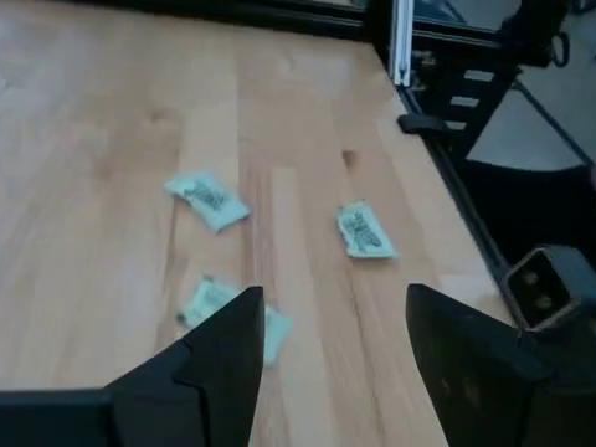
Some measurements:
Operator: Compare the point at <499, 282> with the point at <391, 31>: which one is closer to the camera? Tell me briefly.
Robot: The point at <499, 282>, I think.
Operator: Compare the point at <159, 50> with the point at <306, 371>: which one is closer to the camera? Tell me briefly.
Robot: The point at <306, 371>, I think.
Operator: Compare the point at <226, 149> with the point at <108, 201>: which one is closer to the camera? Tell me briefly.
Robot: The point at <108, 201>, I think.
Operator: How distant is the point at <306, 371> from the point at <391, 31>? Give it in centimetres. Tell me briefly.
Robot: ~43.1 cm
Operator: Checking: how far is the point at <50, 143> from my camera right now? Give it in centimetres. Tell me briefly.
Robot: 30.9 cm.
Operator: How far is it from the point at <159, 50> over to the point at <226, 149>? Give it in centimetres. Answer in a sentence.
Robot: That's roughly 17.9 cm.
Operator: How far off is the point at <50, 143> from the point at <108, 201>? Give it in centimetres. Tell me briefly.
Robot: 8.0 cm or so.
